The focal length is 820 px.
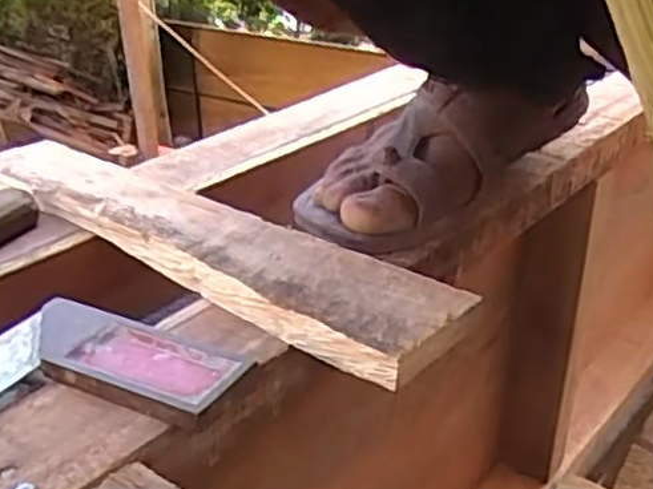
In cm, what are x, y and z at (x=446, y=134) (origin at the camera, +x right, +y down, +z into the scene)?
(7.1, -6.5, 48.3)

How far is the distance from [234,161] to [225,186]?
0.089 feet

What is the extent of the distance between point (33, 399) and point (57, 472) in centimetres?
5.1

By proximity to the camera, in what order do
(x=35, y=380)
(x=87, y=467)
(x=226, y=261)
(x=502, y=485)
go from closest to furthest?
(x=87, y=467) < (x=35, y=380) < (x=226, y=261) < (x=502, y=485)

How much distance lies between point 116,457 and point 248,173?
298 mm

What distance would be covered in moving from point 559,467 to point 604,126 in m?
0.354

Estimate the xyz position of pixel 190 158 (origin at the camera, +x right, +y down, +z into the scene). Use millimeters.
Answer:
(-96, -61, 585)

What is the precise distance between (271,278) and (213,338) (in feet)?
0.133

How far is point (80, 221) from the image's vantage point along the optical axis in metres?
0.499

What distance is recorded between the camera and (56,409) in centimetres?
34.5

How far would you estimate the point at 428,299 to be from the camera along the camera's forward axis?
0.380m

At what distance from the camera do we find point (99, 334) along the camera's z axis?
1.232ft

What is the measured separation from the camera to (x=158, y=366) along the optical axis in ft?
1.175

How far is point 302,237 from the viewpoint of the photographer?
1.441 feet

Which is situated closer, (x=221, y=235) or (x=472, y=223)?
(x=221, y=235)

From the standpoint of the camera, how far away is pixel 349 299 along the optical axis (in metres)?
0.382

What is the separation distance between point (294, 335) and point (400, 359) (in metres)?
0.058

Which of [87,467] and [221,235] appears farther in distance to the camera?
[221,235]

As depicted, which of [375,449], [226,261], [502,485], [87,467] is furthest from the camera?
[502,485]

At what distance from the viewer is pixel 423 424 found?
657mm

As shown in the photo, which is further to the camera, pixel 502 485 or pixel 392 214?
pixel 502 485

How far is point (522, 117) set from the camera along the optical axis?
0.501 metres

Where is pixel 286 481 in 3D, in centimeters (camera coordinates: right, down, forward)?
(-2.5, 15.2, 52.6)
